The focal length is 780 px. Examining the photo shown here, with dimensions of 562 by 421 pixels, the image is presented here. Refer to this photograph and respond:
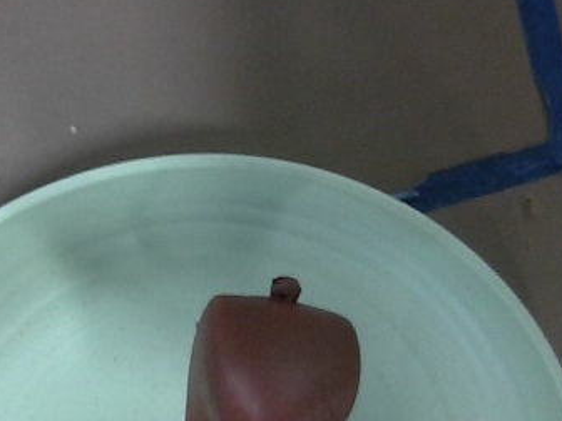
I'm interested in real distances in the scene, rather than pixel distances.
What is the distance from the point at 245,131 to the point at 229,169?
0.029m

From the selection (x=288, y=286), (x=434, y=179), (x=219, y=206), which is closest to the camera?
(x=288, y=286)

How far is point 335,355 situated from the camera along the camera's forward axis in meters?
0.144

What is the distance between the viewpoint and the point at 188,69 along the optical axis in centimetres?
20.3

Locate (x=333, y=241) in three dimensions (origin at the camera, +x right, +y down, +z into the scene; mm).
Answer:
(13, 8, 199)

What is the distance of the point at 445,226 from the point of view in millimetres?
219

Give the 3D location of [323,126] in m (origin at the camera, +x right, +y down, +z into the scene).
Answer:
(0.011, -0.023, 0.211)

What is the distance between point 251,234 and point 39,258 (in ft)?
0.175

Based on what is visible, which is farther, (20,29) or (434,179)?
(434,179)

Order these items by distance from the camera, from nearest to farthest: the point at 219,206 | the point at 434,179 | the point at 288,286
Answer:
the point at 288,286 → the point at 219,206 → the point at 434,179

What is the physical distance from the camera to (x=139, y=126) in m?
0.204

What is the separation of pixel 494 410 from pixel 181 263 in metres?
0.092

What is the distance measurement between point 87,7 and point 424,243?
0.103 m

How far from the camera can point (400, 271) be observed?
201 millimetres

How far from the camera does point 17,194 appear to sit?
0.203 metres

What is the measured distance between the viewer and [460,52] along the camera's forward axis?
0.695ft

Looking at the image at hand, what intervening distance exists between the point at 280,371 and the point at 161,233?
6.8 centimetres

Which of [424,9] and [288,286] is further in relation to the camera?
[424,9]

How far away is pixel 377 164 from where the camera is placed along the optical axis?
8.46 inches

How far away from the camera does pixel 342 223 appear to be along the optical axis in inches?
7.67

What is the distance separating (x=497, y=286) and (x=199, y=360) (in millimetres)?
80

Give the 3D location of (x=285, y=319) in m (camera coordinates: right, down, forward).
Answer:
(0.001, 0.021, 0.147)
